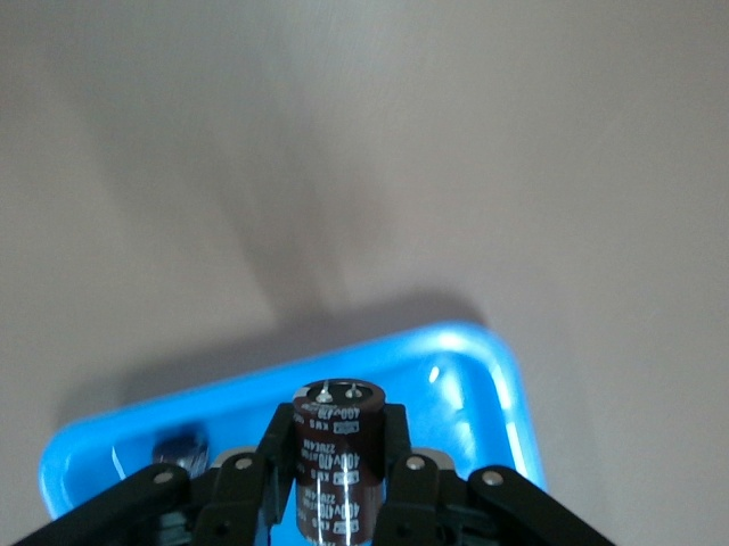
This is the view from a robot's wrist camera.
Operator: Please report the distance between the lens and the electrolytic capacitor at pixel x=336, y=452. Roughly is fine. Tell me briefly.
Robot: Approximately 133 millimetres.
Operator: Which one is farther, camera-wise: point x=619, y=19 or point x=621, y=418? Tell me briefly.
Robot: I think point x=621, y=418.
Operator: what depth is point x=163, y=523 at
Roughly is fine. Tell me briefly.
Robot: It's roughly 104 millimetres from the lens.
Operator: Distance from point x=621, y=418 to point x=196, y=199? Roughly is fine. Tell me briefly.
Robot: ~276 millimetres
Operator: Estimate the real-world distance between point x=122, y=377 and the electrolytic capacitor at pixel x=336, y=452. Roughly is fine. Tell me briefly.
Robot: It comes to 181 millimetres.
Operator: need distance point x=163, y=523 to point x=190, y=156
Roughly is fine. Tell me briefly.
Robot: I get 185 millimetres.
